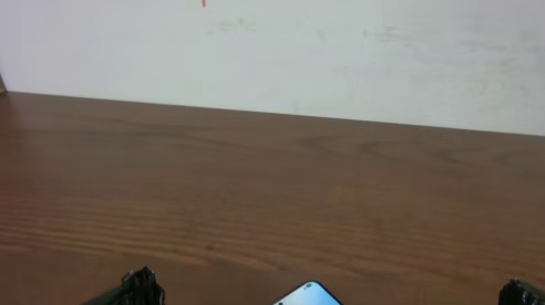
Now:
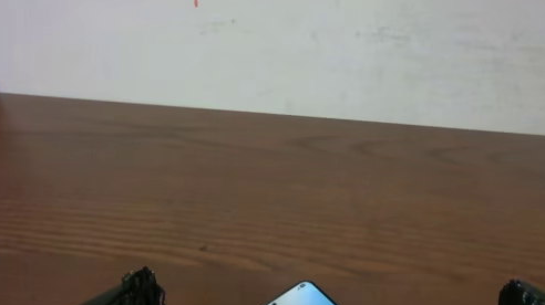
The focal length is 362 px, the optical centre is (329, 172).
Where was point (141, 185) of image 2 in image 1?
[148, 183]
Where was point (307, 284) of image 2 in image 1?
[313, 284]
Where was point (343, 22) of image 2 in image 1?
[351, 22]
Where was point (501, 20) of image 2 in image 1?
[509, 20]
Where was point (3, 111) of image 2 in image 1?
[13, 109]
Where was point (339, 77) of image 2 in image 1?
[346, 77]
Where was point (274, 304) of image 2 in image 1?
[280, 304]
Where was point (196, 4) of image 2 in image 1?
[204, 4]
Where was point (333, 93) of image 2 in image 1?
[340, 93]
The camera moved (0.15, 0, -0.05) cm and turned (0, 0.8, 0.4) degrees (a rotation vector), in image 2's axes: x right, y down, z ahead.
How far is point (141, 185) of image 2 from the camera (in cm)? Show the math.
Match in image 1: (148, 183)
Lens distortion: small
Corrected for the turn = (148, 183) rotated by (0, -0.8, -0.4) degrees = (142, 184)
Parallax in x = 142 - 141 = 1 px, too small to triangulate
Depth ≈ 41.1 cm
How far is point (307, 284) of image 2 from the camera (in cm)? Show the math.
Match in image 1: (313, 284)
Lens distortion: small
Corrected for the turn = (313, 284) rotated by (0, -0.8, -0.4) degrees = (309, 284)
Parallax in x = 309 - 307 = 2 px, too small to triangulate
Depth ≈ 29.5 cm
